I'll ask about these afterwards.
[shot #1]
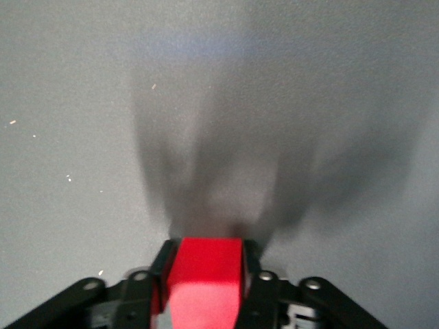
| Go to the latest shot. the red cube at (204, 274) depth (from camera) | 125 millimetres |
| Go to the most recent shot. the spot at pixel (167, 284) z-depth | 122 millimetres |
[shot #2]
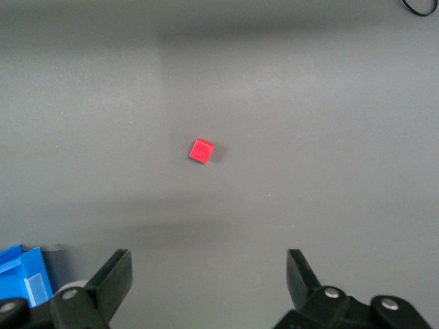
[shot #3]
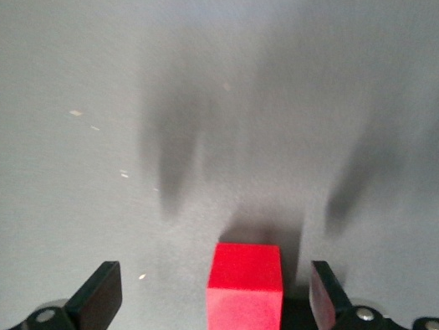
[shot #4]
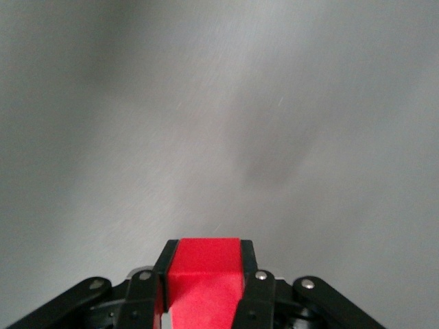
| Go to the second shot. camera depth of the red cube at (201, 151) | 526 millimetres |
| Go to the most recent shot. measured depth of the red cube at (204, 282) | 122 millimetres |
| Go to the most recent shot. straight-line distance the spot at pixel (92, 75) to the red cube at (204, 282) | 183 millimetres |
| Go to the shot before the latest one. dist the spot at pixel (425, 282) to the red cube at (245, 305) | 103 millimetres |
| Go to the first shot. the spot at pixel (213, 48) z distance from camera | 121 millimetres |
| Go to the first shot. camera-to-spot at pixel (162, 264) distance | 131 millimetres |
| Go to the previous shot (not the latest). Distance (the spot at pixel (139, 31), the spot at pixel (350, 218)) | 141 millimetres |
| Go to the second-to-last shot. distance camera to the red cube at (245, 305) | 149 millimetres |
